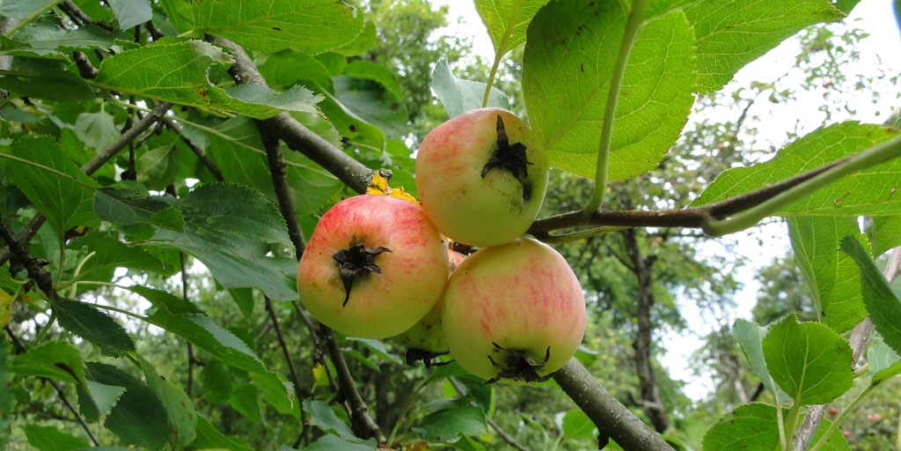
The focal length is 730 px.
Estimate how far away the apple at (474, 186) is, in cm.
23.4
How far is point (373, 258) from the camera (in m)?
0.247
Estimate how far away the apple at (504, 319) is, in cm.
23.8
